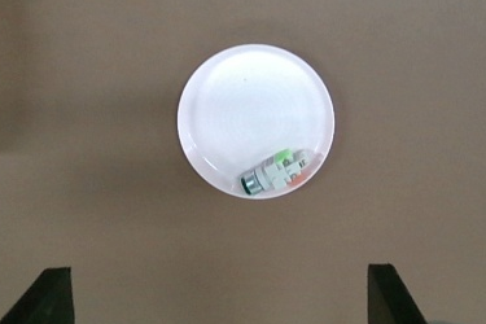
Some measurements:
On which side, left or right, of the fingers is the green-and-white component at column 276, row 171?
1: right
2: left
1
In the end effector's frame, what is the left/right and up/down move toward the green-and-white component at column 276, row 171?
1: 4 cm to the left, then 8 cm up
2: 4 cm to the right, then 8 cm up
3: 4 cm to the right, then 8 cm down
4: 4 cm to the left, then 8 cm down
3
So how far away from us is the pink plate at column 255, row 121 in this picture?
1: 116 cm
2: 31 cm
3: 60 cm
3
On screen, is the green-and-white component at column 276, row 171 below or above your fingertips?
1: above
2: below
1
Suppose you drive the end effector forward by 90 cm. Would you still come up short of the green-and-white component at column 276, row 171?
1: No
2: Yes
1
